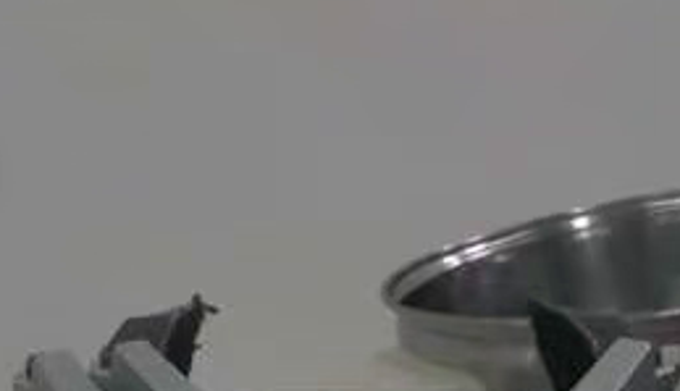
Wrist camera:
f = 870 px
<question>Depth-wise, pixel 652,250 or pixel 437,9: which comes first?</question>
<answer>Pixel 652,250.</answer>
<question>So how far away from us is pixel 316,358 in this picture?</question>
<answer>28.4 inches.</answer>
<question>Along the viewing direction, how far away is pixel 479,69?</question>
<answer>29.5 inches.</answer>
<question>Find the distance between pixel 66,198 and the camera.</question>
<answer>25.8 inches.</answer>
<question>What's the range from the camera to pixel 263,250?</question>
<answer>27.7 inches.</answer>
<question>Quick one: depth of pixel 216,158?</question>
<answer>27.0 inches.</answer>
